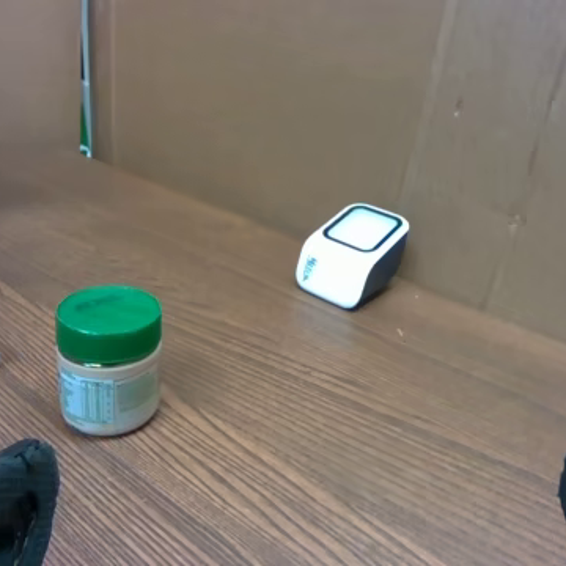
The green lid lies ahead of the gripper tips, along the gripper axis, by 8.6 inches.
The sideways correction needed to align the end effector with the green lid is 5.5 inches left.
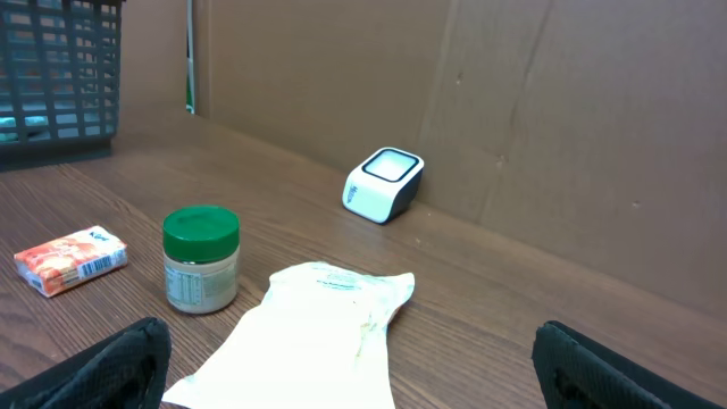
The green lid lies ahead of the gripper tips, along the gripper axis, by 8.5 inches.
The sideways correction needed to align the end effector with the orange Kleenex tissue pack is 10.8 inches left.
